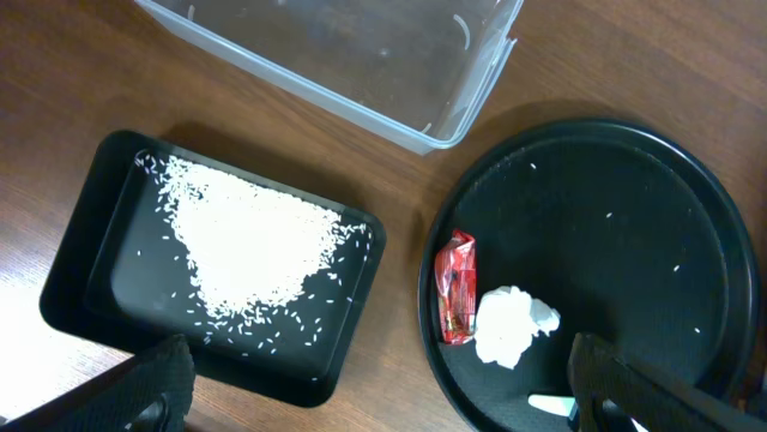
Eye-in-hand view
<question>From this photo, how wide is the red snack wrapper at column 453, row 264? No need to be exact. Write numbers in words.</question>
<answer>Four centimetres.</answer>
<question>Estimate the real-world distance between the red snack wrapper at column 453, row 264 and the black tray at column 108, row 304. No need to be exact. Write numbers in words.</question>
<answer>Thirty-four centimetres.</answer>
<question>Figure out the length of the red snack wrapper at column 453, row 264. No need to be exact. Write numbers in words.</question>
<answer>Eleven centimetres.</answer>
